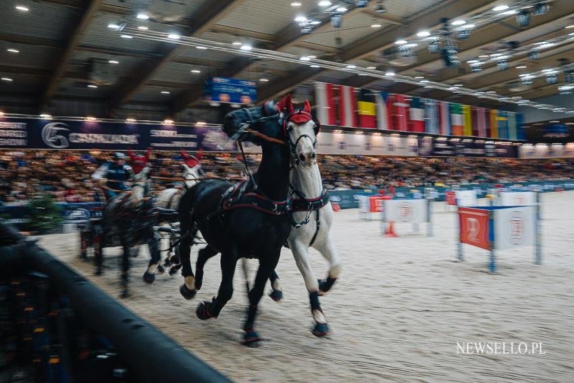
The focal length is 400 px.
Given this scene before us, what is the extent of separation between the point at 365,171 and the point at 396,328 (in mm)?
25939

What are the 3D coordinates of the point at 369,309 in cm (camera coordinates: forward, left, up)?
(466, -97, -138)

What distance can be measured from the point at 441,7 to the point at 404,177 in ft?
51.5

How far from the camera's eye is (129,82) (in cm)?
2223

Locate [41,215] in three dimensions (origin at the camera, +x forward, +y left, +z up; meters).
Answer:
(12.33, 7.59, -0.75)

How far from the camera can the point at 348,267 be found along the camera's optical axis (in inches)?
283

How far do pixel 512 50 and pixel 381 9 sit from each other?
9.81 m

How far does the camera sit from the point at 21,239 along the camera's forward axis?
112 inches

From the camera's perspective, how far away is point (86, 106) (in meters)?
23.8

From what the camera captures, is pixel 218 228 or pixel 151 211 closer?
pixel 218 228

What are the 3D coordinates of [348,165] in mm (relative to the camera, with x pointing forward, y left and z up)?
(28734, -4407, 1851)

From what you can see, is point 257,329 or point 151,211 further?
point 151,211

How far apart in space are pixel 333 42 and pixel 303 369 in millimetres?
19334

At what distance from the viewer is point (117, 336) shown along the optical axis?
1165 mm

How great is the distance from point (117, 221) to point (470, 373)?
5.16m

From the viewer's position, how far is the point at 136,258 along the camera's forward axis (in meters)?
8.84

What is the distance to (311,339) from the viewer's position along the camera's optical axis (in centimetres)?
378

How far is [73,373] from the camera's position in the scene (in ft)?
5.64

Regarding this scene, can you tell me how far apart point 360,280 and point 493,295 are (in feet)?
6.01

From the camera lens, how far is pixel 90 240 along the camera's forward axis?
8047 millimetres

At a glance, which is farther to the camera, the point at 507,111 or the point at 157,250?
the point at 507,111

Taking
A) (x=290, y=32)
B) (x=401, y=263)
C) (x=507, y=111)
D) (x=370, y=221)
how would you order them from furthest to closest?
(x=507, y=111)
(x=290, y=32)
(x=370, y=221)
(x=401, y=263)

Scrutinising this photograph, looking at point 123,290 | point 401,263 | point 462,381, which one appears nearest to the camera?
point 462,381
